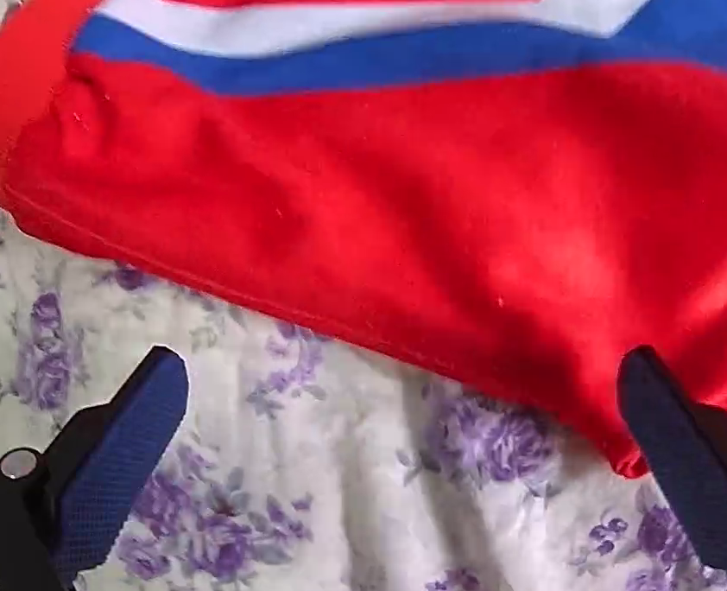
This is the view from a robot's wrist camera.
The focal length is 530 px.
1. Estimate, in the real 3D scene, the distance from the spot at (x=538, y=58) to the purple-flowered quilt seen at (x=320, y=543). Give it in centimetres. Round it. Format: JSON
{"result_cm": 15}
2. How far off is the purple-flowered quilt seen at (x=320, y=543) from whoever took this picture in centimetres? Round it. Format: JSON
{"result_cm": 14}
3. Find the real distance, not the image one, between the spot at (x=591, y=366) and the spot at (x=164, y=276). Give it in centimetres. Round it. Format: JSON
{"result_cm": 11}
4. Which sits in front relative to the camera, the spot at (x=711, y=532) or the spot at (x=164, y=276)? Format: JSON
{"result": "spot at (x=711, y=532)"}
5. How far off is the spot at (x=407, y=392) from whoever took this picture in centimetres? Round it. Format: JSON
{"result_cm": 15}
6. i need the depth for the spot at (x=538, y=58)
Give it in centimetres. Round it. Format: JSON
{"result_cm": 13}
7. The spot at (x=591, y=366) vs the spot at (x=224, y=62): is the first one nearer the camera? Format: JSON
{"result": true}
